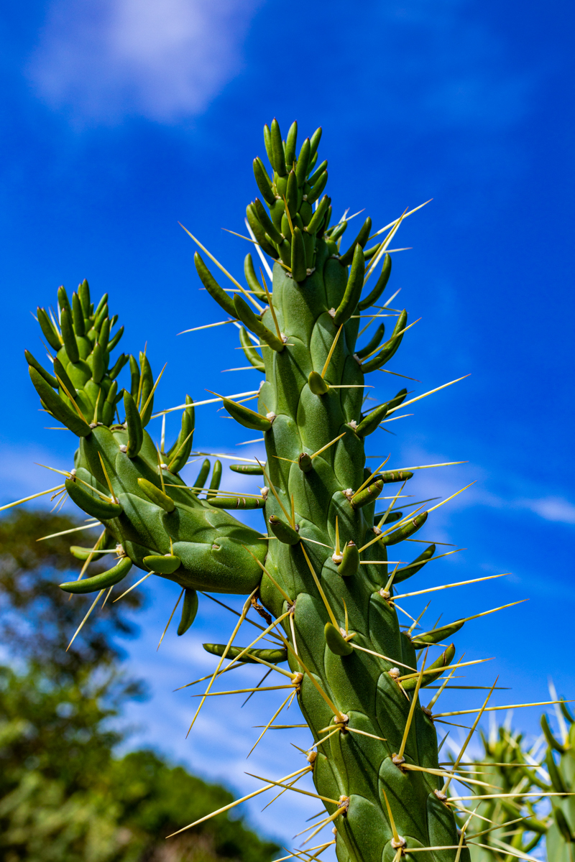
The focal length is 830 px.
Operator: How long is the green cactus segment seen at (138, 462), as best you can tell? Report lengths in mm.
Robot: Roughly 175 mm.
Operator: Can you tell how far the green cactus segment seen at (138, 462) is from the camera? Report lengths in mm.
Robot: I'd say 440 mm.
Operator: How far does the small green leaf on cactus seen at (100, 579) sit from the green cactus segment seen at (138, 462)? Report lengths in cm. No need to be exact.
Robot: The distance is about 6 cm.
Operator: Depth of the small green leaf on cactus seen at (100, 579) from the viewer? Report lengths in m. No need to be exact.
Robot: Estimated at 0.42 m.
